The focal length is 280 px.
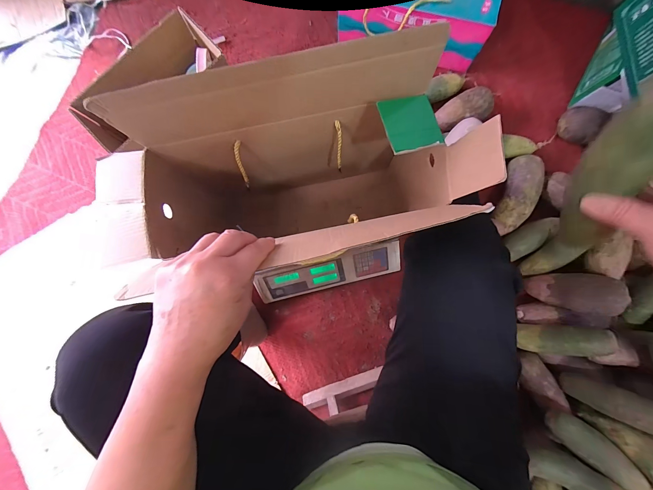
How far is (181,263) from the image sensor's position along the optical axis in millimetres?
213

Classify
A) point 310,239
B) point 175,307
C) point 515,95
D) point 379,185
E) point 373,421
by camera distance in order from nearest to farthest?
1. point 175,307
2. point 310,239
3. point 373,421
4. point 379,185
5. point 515,95

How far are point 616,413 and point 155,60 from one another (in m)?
1.029

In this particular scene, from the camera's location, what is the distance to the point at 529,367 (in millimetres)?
581

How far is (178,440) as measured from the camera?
21.8 centimetres

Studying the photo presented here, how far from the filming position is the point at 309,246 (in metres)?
0.263

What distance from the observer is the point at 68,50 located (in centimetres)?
78.0

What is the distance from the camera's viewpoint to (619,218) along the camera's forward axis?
9.34 inches

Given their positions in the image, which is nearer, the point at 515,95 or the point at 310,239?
the point at 310,239

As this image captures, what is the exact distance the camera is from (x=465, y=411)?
0.306 metres

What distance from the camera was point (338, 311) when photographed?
0.672m

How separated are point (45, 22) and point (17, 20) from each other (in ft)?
0.263

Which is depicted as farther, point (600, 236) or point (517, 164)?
point (517, 164)

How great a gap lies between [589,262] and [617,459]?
0.356m

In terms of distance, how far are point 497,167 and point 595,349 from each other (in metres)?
0.503

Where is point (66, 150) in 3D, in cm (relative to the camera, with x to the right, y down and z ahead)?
(-69.7, -25.4, 74.9)

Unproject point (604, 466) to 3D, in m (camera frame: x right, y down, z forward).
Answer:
(0.491, 0.391, 0.494)

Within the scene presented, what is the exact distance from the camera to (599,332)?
52.5 cm

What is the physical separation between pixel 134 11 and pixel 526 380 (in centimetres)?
133.8

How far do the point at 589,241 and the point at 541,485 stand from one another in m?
0.545

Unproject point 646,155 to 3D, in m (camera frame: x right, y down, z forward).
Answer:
(0.242, -0.067, 0.211)

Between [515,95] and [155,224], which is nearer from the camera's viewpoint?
[155,224]

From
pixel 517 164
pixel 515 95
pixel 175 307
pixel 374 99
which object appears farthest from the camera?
pixel 515 95
